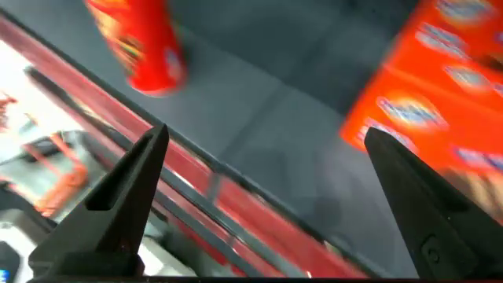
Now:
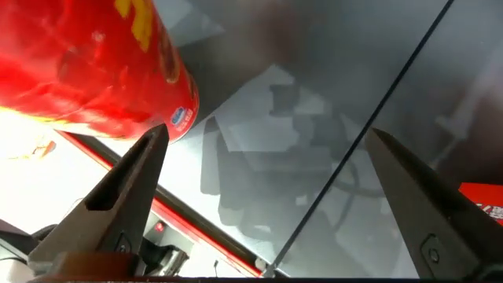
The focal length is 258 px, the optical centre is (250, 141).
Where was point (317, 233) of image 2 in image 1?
[257, 148]
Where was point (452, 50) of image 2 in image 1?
[350, 52]
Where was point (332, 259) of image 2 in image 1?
[268, 164]
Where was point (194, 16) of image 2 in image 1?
[188, 35]
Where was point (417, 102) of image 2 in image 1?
[329, 77]
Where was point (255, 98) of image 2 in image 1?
[220, 73]
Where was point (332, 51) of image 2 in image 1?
[272, 52]
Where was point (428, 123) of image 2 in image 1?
[338, 89]
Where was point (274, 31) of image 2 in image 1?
[236, 42]
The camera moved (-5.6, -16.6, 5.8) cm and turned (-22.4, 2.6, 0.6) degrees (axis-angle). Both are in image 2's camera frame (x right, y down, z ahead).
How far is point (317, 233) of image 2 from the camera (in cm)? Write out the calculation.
Match in image 1: (257, 148)
Lens distortion: small
With the camera's turn undone = (257, 148) rotated by (22.4, -2.6, -0.6) degrees = (245, 43)
Shift in y = 43 - 233 = -190 px
Pixels from centre = 43 - 141 = -98 px
Depth = (focal length · move down - pixels from centre · move ahead) / shift = (258 · (-16.6) - (-98) · 5.8) / (-190) = (-4282.8 - (-568.4)) / (-190) = -3714.4 / (-190) = 19.5 cm
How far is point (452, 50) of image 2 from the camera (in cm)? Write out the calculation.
Match in image 1: (350, 52)
Lens distortion: small
With the camera's turn undone = (350, 52) rotated by (22.4, -2.6, -0.6) degrees = (359, -85)
Shift in y = -85 - 50 = -135 px
Pixels from centre = -85 - 141 = -226 px
Depth = (focal length · move down - pixels from centre · move ahead) / shift = (258 · (-16.6) - (-226) · 5.8) / (-135) = (-4282.8 - (-1310.8)) / (-135) = -2972 / (-135) = 22.0 cm
